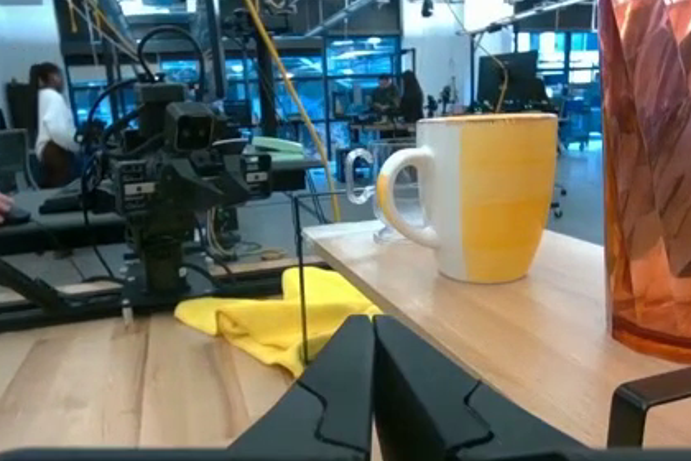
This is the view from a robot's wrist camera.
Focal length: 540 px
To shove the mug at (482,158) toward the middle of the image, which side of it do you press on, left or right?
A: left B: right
B: right
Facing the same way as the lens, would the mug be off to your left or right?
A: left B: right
B: right
